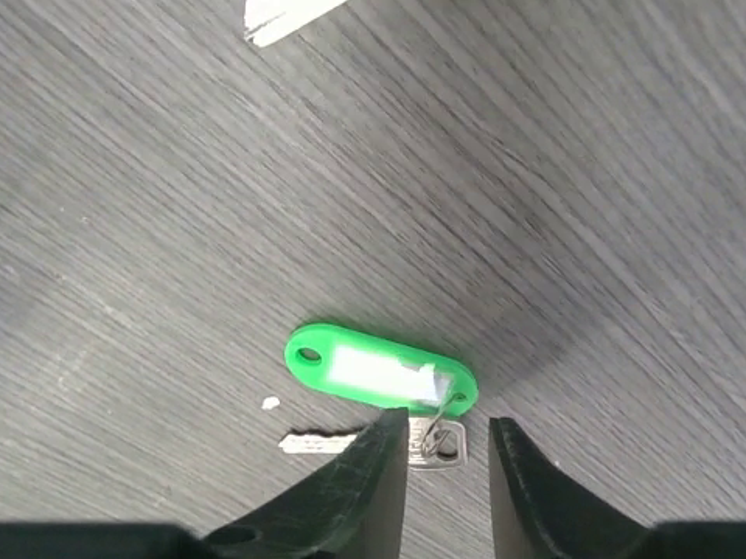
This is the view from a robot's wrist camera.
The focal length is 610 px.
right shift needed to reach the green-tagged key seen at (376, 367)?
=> no
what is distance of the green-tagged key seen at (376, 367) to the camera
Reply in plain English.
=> Approximately 15.0 cm.
